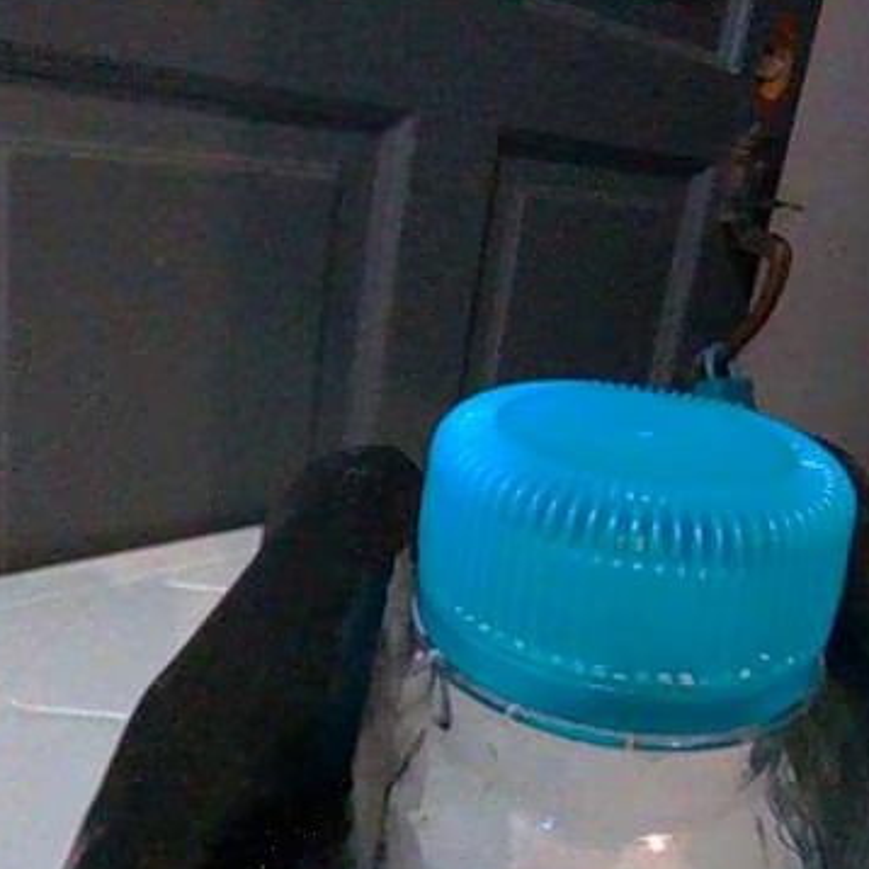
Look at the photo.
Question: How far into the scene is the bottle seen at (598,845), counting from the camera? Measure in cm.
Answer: 6.7

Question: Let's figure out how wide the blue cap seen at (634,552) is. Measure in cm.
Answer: 2.9

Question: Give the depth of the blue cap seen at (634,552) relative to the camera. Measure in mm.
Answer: 60

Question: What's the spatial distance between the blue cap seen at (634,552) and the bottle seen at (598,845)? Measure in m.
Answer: 0.023

